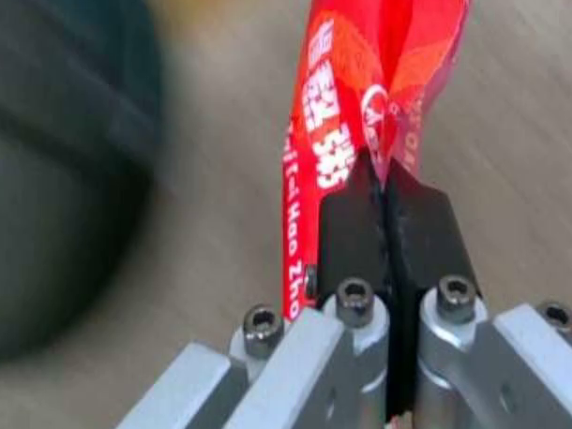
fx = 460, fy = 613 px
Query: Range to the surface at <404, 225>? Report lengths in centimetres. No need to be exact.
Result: ~10 cm
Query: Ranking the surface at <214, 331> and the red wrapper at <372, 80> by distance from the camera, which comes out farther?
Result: The surface at <214, 331>
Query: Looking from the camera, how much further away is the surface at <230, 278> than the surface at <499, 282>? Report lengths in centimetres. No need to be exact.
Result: ~8 cm
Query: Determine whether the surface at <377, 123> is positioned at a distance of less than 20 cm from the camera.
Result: Yes
